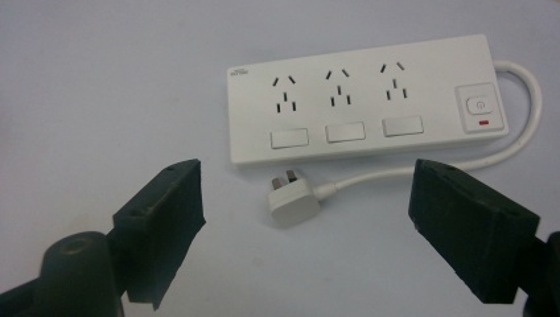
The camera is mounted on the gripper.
Q1. Give the pixel coordinates of the white power strip. Not visible? Then just say 'absent'.
A1. [362, 99]

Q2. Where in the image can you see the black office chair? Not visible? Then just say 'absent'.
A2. absent

Q3. How far is the spot at pixel [488, 65] away from the spot at pixel [458, 217] in inches?
A3. About 7.9 inches.

